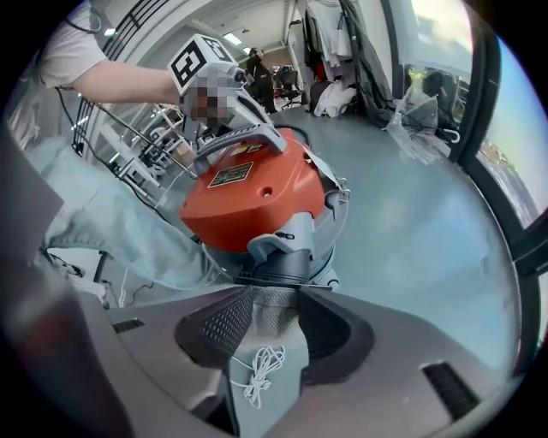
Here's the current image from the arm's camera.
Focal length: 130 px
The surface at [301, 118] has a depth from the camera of 129.5 cm.
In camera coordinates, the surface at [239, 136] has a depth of 14.5 cm.
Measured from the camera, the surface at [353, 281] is 39.2 cm away.
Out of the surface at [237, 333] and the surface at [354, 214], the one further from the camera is the surface at [354, 214].
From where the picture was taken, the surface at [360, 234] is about 46.8 cm away.
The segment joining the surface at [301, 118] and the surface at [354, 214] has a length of 145.7 cm.
